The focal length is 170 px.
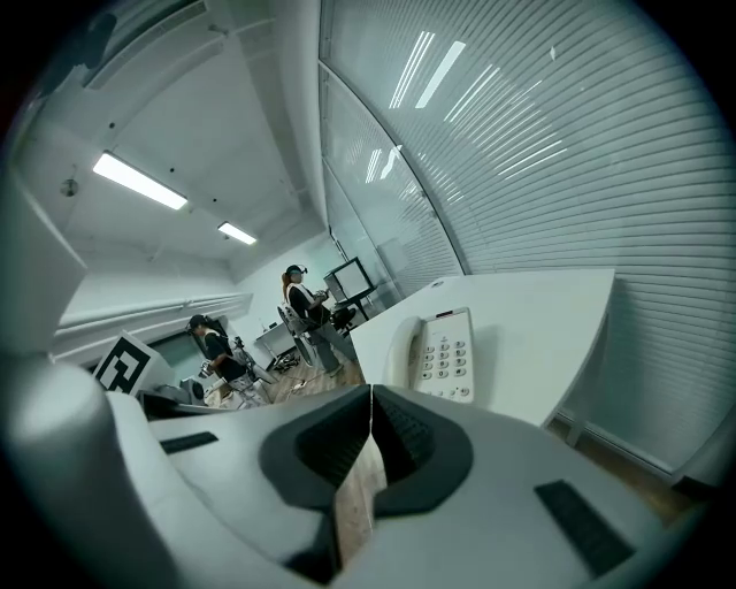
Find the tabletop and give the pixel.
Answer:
[541, 310]

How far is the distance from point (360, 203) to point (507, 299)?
4.906 feet

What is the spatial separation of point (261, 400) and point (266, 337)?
9.311ft

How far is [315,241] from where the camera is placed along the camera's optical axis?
466.3 cm

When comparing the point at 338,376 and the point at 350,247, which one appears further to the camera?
the point at 350,247

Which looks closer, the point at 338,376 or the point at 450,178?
the point at 450,178

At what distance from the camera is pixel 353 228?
2214 millimetres

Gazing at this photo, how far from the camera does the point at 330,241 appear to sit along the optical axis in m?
4.733

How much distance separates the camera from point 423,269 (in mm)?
1163

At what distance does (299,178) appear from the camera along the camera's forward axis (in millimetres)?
3196

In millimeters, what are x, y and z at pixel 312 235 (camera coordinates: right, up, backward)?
(-1662, 1711, -4655)

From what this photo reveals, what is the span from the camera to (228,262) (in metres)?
4.151

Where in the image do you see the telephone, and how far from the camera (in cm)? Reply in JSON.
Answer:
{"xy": [437, 354], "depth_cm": 29.9}

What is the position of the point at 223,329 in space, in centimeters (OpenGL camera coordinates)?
(-336.6, -78.2, -325.0)

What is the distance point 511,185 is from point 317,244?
15.804 ft

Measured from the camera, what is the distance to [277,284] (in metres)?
4.428

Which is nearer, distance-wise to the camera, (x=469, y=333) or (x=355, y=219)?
(x=469, y=333)

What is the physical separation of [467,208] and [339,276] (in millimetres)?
1815

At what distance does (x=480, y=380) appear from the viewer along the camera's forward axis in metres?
0.247
